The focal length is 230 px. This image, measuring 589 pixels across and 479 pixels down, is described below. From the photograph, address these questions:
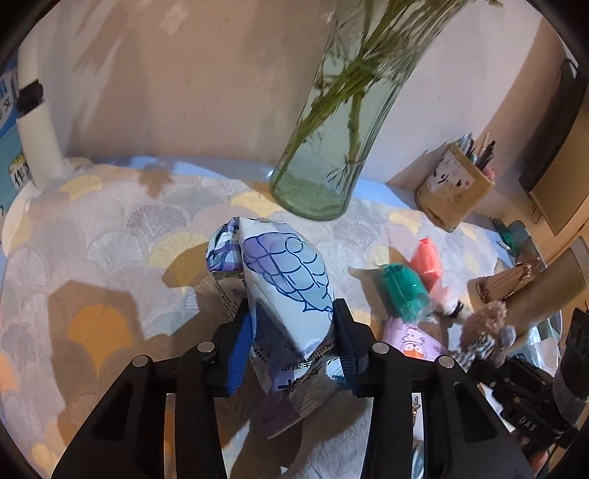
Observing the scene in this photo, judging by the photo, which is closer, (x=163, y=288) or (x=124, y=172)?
(x=163, y=288)

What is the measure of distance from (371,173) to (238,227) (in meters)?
0.257

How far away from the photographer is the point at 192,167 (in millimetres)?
226

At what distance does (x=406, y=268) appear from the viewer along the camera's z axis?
171 mm

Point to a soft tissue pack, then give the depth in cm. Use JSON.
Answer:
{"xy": [285, 291], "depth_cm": 10.5}

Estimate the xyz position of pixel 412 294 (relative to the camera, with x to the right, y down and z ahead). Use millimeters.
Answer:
(97, 39, 160)

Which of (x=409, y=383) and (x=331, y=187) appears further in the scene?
(x=331, y=187)

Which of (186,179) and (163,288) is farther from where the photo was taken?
(186,179)

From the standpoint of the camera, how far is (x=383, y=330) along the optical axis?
0.560 ft

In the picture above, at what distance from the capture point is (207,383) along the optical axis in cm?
6.1

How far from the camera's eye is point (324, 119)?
174 millimetres

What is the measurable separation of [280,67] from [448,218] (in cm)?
30.8

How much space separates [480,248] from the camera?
315mm

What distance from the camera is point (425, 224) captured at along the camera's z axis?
0.931 feet

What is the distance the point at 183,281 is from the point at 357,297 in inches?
5.51

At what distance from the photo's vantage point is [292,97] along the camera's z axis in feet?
0.672

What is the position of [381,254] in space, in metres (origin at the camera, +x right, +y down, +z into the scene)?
(0.093, 0.008, 0.222)

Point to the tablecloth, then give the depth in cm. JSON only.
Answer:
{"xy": [110, 240], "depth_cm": 14.2}

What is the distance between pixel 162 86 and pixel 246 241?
0.663 feet
